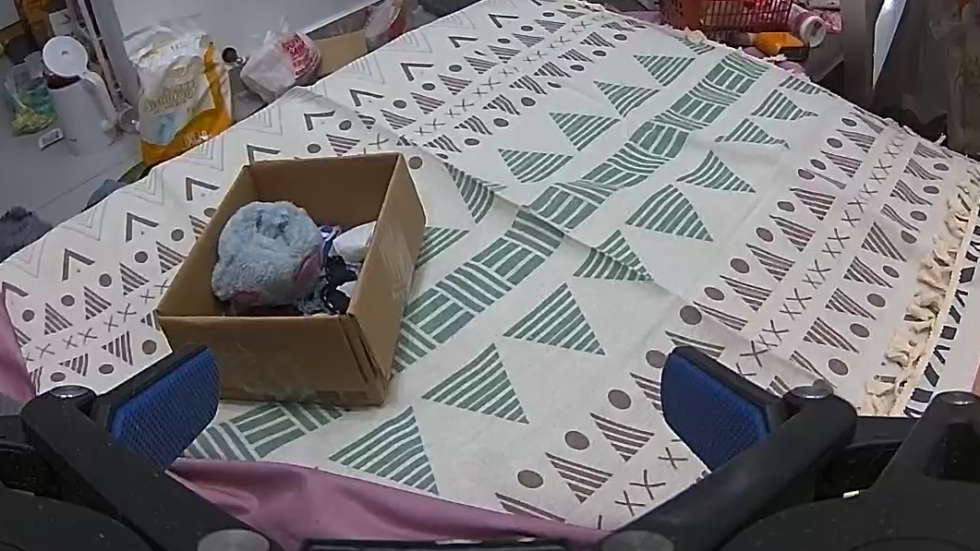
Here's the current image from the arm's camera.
### Which is nearer to us in this shot, the fluffy blue-grey plush or the patterned bedspread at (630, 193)?
1. the patterned bedspread 2. the fluffy blue-grey plush
2

### the brown cardboard box at (317, 359) how wide
1. 17.9cm 2. 36.3cm
1

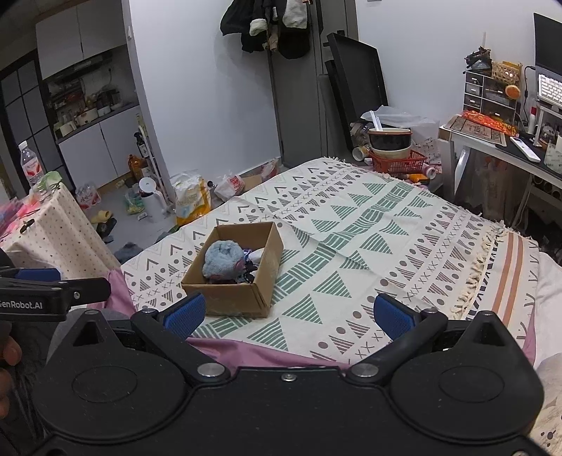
### Which is nearer to us in this shot, the brown cardboard box at (242, 300) or the patterned cloth at (360, 233)?
1. the brown cardboard box 2. the patterned cloth
1

